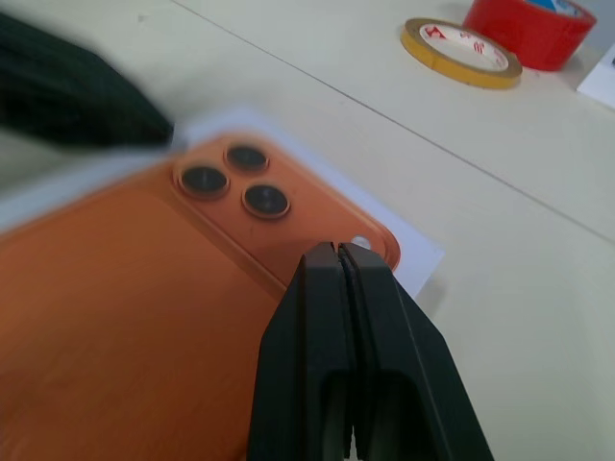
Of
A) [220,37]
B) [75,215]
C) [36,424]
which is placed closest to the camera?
[36,424]

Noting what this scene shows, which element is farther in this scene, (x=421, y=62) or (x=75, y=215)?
(x=421, y=62)

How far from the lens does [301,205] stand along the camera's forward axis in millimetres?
130

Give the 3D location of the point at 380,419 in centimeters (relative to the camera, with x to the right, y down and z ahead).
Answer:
(1.2, 3.0, 6.1)

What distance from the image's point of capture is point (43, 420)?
74mm

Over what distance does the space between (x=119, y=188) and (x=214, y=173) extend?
0.03 metres

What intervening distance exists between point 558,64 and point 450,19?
121 millimetres

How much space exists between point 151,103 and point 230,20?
177 millimetres

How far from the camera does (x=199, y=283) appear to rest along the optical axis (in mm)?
100

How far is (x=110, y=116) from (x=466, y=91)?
262mm

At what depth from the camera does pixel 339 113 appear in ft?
0.72

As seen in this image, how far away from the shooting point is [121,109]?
119 millimetres

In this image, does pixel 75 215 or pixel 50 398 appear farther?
pixel 75 215

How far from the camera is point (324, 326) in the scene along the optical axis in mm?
63

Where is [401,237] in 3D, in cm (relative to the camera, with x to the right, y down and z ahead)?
(3.7, 0.3, 14.1)

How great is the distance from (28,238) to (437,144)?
7.97 inches

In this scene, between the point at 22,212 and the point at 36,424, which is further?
the point at 22,212

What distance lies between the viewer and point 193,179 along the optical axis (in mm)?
125

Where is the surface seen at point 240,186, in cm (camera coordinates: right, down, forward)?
(-2.1, -1.5, 12.9)

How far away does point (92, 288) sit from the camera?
93 mm

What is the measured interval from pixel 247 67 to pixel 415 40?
0.16m

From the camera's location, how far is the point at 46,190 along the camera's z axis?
0.369 ft

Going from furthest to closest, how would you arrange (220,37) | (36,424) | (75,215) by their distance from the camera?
(220,37), (75,215), (36,424)
